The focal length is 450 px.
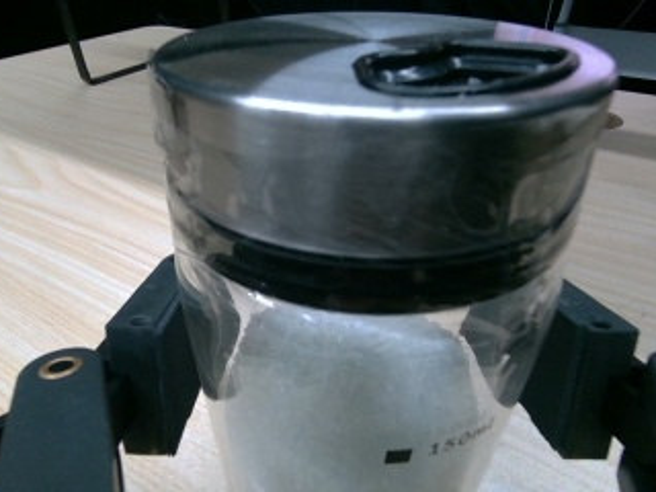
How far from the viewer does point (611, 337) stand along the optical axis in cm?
7.0

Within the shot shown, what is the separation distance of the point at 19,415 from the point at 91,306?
0.142m

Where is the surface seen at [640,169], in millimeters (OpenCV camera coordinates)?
(207, -51, 305)

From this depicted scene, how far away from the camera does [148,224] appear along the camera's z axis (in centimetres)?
23.3

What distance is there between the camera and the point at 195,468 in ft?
0.422

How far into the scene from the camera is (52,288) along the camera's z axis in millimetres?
189

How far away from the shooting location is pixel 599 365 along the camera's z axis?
7.2 cm

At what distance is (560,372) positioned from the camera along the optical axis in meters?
0.075

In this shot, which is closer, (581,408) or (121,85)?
(581,408)

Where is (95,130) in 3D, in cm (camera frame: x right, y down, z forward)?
(-18.3, -9.1, 34.0)

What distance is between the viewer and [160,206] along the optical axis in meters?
0.249

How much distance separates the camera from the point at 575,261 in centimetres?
21.8

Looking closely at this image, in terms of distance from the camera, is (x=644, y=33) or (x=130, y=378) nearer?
(x=130, y=378)

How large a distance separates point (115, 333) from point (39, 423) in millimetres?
17

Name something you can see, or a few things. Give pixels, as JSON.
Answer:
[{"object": "shaker jar", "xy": [374, 224]}]

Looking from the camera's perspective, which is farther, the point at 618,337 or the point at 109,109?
the point at 109,109
